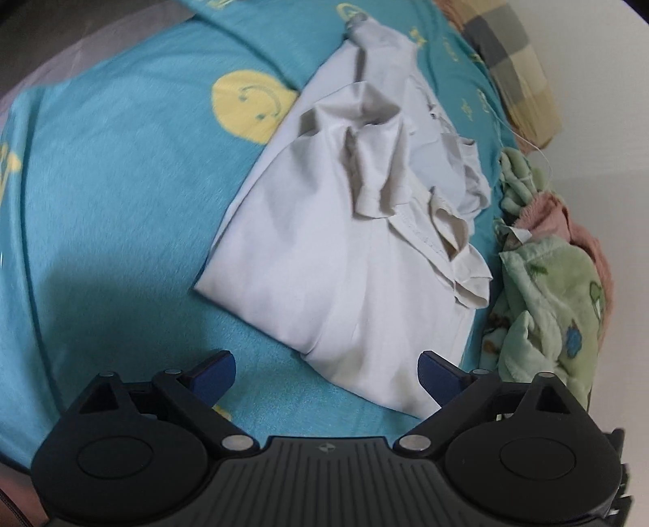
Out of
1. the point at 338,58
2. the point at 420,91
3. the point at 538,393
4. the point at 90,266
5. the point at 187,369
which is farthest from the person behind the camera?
the point at 420,91

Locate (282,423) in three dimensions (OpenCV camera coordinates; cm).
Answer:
(-3.0, 9.2, 18.3)

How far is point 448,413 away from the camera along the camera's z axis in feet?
0.228

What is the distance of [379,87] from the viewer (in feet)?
0.776

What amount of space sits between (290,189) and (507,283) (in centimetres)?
53.2

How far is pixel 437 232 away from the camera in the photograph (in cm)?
27.0

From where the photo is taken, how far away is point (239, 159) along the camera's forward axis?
176 millimetres

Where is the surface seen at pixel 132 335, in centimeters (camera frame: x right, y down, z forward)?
(-10.0, 2.7, 13.1)

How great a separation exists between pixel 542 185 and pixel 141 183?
2.998ft

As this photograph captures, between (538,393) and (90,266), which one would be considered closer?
(538,393)

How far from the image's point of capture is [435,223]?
264mm

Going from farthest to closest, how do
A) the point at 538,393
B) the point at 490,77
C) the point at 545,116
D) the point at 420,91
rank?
the point at 545,116 → the point at 490,77 → the point at 420,91 → the point at 538,393

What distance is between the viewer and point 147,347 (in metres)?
0.136

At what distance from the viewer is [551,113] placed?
0.782m

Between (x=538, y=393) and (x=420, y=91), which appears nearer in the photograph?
(x=538, y=393)

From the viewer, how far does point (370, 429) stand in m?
0.235

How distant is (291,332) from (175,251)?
3.16 inches

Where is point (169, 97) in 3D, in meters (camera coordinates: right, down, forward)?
(-0.100, -0.117, 0.146)

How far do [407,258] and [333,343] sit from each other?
0.104 m

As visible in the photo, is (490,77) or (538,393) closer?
(538,393)

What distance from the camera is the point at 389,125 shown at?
0.188 meters

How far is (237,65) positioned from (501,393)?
9.93 inches

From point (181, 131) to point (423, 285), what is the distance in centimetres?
22.2
